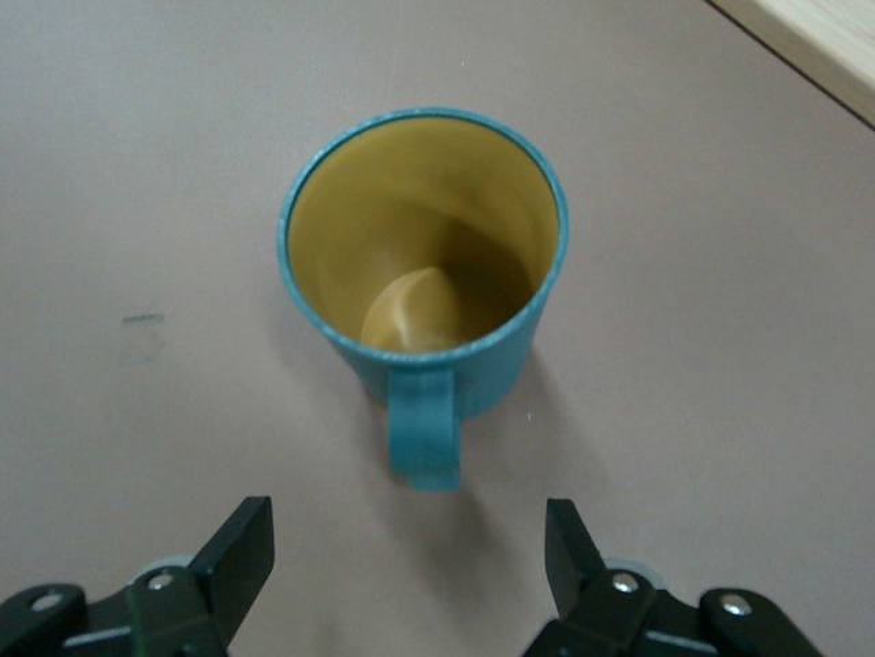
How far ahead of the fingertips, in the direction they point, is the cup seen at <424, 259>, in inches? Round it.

3 inches

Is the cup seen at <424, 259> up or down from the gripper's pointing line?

up

